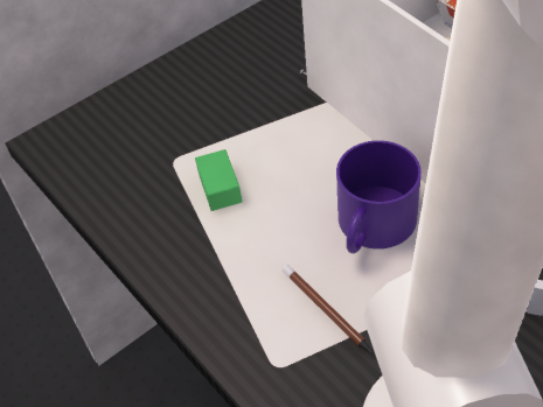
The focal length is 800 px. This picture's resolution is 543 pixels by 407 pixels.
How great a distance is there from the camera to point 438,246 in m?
0.481

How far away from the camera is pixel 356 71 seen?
0.947 meters

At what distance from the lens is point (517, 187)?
41.2cm

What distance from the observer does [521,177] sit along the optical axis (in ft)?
1.333

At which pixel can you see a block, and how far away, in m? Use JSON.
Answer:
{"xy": [218, 180], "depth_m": 0.941}

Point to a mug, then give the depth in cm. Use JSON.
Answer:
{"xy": [377, 182], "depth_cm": 94.4}

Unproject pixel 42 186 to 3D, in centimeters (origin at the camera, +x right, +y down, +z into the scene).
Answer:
(-28.2, -2.2, 100.5)

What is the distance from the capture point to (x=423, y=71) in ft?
2.733

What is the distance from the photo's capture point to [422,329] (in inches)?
21.78

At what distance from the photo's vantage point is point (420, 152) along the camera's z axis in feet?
3.027

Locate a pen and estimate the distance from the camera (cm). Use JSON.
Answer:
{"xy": [326, 308], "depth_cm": 84.4}

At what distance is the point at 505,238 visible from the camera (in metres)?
0.445

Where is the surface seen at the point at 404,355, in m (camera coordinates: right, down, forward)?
(0.100, 0.114, 0.605)
